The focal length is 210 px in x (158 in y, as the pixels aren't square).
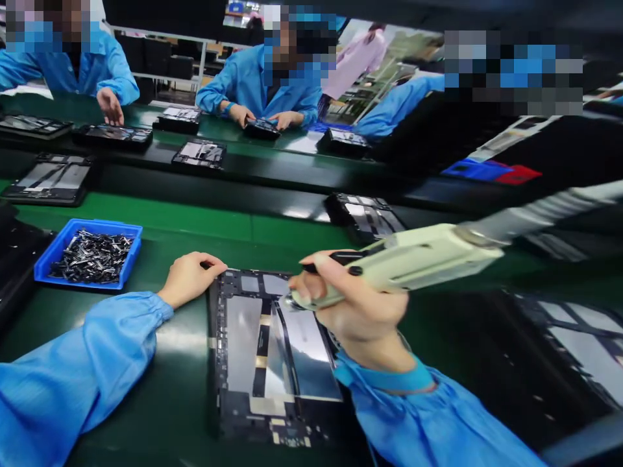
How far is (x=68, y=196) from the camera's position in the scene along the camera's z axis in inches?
9.93

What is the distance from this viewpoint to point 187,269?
0.251 m

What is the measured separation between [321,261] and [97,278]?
11.36 inches

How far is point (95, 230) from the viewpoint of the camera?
0.738 ft

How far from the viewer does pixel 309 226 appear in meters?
0.594

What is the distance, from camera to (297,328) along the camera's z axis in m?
0.401

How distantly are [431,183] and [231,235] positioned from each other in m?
1.009

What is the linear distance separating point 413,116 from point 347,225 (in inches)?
30.13

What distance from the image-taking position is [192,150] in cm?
60.6

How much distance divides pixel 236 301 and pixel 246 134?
3.123 ft

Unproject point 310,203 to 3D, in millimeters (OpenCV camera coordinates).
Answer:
(0, -111, 667)

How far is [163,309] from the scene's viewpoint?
19.5cm

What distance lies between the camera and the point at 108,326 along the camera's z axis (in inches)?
5.65

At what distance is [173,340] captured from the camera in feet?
0.755

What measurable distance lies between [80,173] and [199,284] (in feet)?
1.550

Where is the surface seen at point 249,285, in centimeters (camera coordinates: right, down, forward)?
(-8.5, 11.1, 33.2)

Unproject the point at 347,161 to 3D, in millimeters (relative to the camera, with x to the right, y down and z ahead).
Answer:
(130, -399, 1082)
